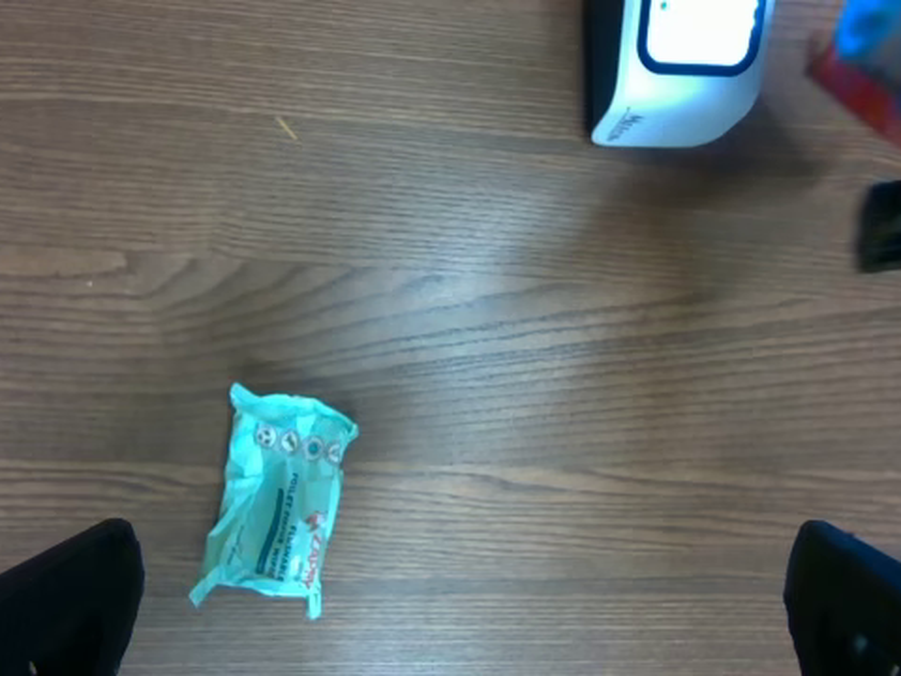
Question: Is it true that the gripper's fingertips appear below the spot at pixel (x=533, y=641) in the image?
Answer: nope

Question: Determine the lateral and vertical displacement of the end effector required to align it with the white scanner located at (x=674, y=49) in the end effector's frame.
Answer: right by 12.2 centimetres / up by 6.9 centimetres

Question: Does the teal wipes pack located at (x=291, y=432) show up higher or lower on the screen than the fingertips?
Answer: higher

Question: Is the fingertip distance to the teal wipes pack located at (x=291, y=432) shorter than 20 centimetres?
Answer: nope

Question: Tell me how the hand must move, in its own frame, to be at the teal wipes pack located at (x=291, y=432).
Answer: left by 9.4 centimetres / down by 13.0 centimetres / forward by 22.1 centimetres

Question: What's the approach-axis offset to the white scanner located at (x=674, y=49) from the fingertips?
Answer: 30.4 centimetres

